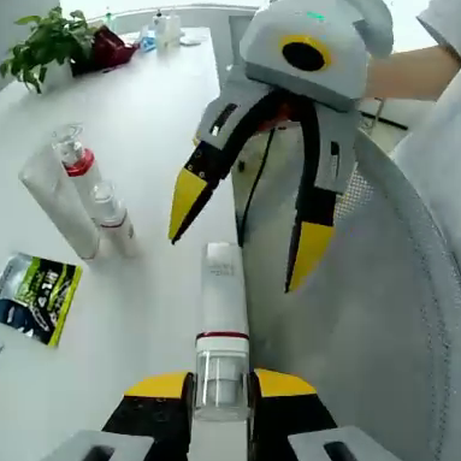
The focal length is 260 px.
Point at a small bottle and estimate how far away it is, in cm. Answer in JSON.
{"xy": [111, 214], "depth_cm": 24.8}
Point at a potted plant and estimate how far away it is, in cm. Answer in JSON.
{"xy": [41, 66], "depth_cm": 56.3}
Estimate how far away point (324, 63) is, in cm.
9.3
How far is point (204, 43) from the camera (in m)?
0.911
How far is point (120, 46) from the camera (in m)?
0.706
